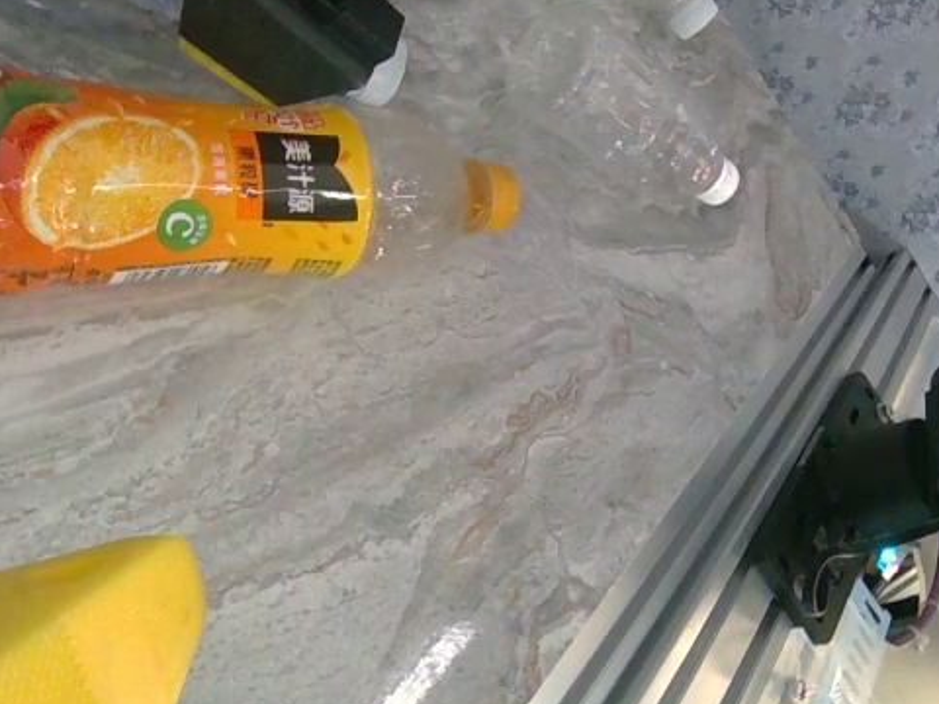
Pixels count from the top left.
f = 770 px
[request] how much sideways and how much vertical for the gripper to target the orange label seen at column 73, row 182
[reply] 130mm left and 13mm up
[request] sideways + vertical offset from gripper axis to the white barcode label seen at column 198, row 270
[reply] 116mm left and 22mm down
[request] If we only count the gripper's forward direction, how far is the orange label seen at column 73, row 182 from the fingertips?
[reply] 117mm
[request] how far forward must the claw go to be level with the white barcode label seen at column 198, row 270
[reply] 142mm
